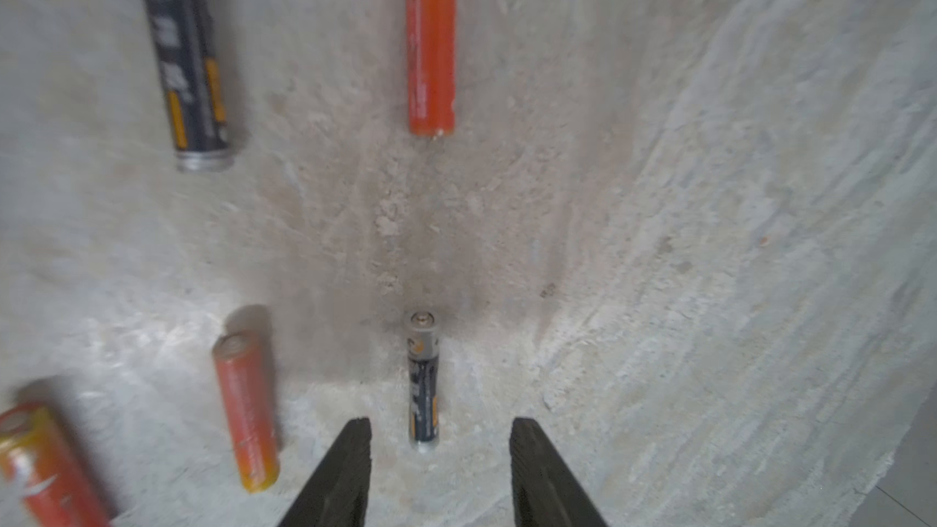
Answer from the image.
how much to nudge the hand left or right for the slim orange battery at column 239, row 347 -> 5 cm left
